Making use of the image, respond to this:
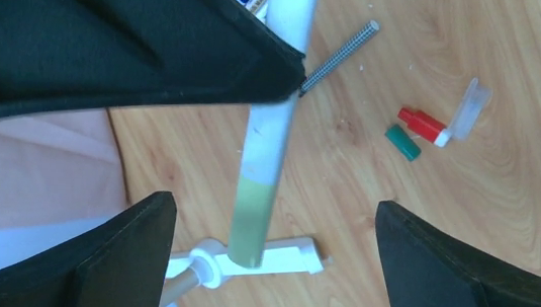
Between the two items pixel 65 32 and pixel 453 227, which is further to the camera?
pixel 453 227

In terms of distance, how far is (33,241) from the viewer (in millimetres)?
606

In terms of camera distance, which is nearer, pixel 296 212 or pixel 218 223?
pixel 296 212

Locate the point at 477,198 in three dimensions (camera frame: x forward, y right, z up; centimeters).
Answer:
(32.8, 15.7, -3.4)

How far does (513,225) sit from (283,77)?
11.04 inches

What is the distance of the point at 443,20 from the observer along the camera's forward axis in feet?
0.964

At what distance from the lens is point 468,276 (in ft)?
0.265

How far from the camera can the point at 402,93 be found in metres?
0.332

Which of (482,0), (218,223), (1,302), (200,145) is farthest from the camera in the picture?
(218,223)

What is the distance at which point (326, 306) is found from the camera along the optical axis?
0.480 m

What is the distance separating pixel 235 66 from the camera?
111mm

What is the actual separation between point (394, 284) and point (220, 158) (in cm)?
37.9

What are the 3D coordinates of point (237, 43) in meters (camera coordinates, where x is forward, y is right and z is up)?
(0.109, -0.008, 0.028)

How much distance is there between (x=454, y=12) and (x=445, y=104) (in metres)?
0.065

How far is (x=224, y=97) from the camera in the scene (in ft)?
0.375

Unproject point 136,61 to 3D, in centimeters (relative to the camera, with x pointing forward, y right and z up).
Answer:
(10.8, -3.3, 2.3)

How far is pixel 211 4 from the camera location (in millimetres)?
105

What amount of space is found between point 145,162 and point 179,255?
0.455 ft

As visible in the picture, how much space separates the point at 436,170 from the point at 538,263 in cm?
9.9

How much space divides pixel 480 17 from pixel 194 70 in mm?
239

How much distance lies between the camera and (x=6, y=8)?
100 millimetres

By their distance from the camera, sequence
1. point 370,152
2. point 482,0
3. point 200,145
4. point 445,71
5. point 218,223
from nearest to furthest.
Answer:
point 482,0, point 445,71, point 370,152, point 200,145, point 218,223

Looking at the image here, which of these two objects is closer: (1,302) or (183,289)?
(1,302)
